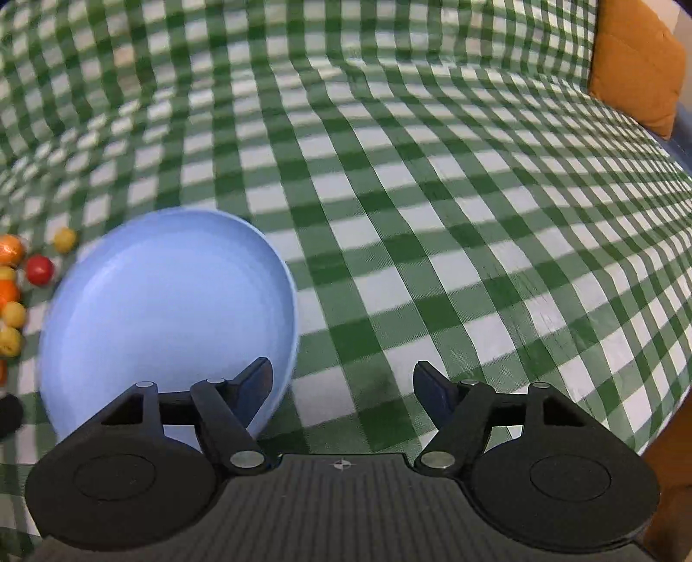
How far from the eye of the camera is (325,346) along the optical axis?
199 mm

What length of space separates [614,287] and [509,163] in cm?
17.8

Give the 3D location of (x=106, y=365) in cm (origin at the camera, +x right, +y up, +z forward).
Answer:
(-16.5, -5.3, 17.6)

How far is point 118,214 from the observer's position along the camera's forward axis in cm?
25.0

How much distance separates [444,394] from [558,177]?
0.36 meters

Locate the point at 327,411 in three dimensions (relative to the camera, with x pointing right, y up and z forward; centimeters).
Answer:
(-0.9, -7.1, 17.7)

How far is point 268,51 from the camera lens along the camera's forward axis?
0.39m

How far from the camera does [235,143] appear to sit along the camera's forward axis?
301mm

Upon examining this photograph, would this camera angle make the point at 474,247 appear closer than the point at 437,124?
Yes

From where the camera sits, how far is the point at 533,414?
2.67 inches

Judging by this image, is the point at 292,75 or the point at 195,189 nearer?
the point at 195,189

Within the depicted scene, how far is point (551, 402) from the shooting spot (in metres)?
0.07

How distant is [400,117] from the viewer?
34.1 centimetres

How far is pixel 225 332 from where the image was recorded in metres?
0.20

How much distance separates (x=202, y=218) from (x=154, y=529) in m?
0.22

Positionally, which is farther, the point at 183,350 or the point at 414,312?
the point at 414,312

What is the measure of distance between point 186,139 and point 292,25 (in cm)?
25.8
